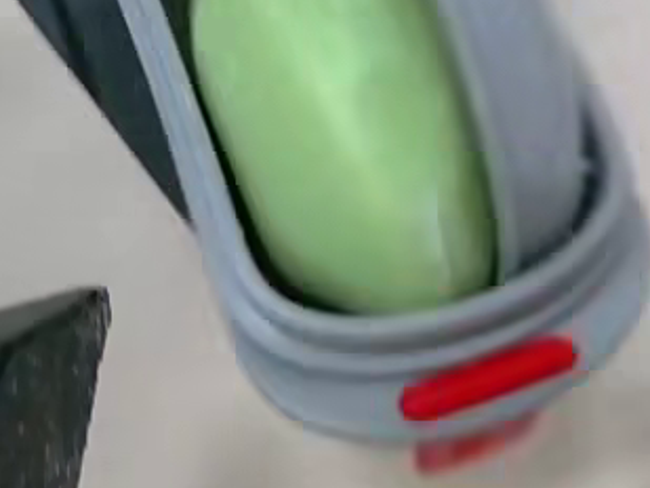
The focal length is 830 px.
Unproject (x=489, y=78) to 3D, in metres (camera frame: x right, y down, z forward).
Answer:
(0.015, -0.015, 0.075)

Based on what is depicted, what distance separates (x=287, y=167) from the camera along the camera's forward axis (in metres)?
0.083

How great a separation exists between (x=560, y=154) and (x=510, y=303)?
0.015 meters

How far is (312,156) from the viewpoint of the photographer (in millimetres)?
80

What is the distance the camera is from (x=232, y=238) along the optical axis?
86 millimetres

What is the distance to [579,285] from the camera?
82mm

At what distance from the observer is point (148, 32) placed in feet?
0.298

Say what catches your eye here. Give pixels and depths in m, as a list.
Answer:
- red latch (482, 379): 0.081 m

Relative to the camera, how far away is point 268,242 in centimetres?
8.9

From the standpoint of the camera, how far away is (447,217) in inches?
3.03

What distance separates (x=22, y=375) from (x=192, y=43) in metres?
0.043

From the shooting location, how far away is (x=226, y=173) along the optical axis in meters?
0.091

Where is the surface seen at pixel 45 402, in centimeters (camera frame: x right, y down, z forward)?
(-2.7, 1.5, 7.9)

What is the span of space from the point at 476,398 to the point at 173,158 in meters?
0.044
